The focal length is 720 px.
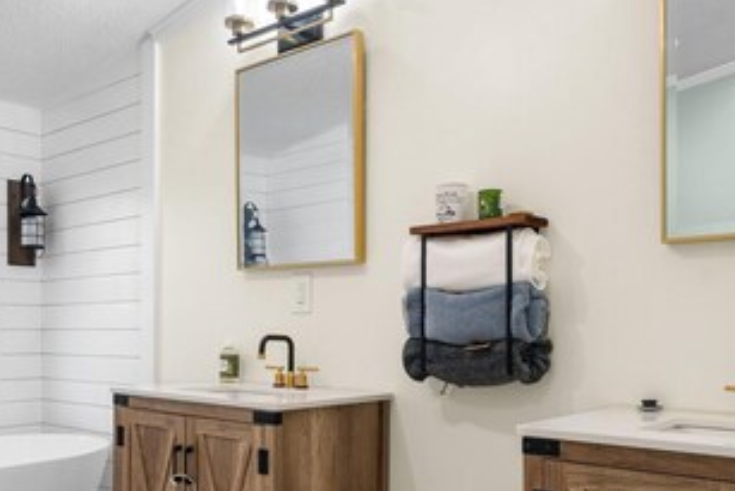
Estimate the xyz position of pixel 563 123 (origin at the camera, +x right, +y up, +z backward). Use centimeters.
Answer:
(56, 34, -215)

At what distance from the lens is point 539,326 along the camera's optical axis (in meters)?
2.01

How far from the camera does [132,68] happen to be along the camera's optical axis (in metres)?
3.78

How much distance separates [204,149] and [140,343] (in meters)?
1.02

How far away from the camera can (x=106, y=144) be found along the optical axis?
3927 millimetres

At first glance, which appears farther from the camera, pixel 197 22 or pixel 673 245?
pixel 197 22

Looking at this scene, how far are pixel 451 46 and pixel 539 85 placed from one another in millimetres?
364

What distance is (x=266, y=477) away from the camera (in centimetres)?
203

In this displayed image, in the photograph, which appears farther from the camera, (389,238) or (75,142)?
(75,142)

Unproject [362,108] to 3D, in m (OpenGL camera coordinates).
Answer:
(-0.02, 0.47, -2.63)

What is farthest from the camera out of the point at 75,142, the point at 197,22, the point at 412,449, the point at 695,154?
the point at 75,142

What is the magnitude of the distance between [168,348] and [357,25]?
1.70 metres

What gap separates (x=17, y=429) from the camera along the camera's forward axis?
4062 millimetres

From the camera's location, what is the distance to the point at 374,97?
8.58 ft

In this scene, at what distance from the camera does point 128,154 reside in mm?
3769

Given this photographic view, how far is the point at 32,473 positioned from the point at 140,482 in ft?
2.43

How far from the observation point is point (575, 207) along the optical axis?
6.88 feet

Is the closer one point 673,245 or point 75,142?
point 673,245

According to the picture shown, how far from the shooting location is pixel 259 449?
206 centimetres

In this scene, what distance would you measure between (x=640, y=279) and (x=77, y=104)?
3.34 meters

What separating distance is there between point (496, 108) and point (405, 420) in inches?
40.9

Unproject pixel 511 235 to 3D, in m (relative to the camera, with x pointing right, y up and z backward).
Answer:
(0.40, 0.02, -2.05)

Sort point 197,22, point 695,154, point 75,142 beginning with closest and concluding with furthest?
1. point 695,154
2. point 197,22
3. point 75,142
